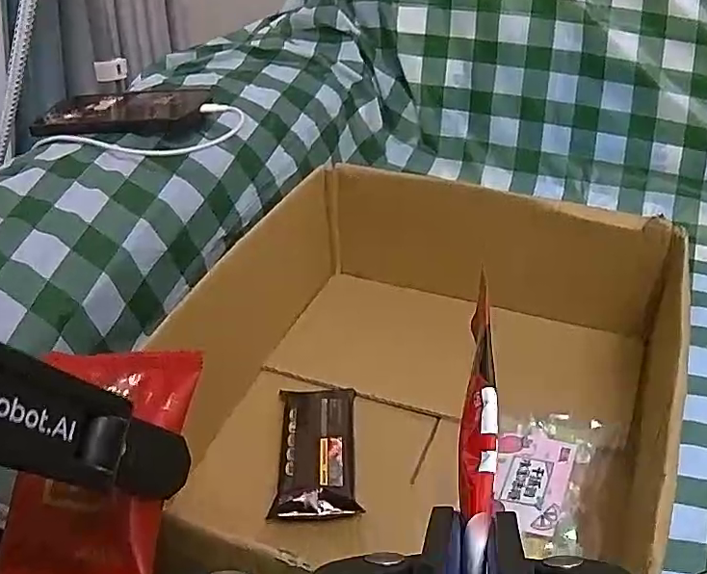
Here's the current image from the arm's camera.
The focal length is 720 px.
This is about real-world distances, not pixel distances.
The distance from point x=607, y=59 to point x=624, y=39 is 3 cm.
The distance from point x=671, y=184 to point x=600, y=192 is 8 cm.
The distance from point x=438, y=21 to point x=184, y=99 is 33 cm.
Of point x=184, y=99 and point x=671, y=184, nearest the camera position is point x=184, y=99.
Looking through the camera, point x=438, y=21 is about 80 cm away.
